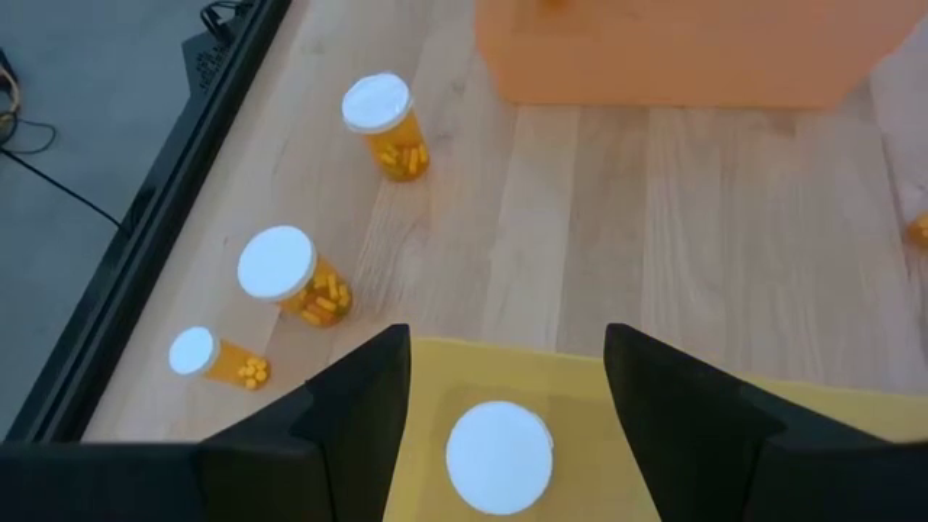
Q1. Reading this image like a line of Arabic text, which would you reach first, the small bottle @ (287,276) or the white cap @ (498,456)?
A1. the white cap

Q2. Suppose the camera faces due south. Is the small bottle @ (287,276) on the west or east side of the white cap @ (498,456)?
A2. east

